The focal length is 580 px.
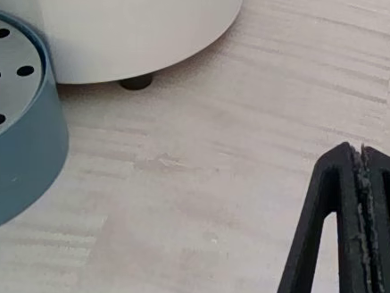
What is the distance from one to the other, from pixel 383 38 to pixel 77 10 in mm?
200

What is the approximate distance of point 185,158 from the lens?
314 millimetres

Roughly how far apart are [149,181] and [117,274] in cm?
5.6

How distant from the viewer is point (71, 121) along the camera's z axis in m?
0.34

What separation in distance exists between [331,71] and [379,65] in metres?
0.03

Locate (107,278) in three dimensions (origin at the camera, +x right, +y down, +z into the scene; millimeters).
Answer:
(-39, 60, 266)

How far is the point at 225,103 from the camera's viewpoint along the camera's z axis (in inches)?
13.53

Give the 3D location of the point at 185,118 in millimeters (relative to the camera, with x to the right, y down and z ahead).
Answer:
(-4, -16, 335)

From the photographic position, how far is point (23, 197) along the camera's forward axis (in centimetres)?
29.1

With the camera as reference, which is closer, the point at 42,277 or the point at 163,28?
the point at 42,277

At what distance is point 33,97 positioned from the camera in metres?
0.28

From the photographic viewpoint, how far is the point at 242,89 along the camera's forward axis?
13.81 inches

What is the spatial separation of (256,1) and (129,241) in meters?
0.22

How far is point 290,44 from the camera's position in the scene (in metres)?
0.38

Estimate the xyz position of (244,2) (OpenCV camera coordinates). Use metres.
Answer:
(0.037, -0.103, 0.418)

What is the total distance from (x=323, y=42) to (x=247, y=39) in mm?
51

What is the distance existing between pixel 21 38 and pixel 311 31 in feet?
0.61

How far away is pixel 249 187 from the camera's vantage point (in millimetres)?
297

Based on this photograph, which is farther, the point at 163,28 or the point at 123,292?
the point at 163,28

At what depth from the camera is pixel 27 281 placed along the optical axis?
26.7 centimetres

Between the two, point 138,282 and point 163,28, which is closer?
point 138,282
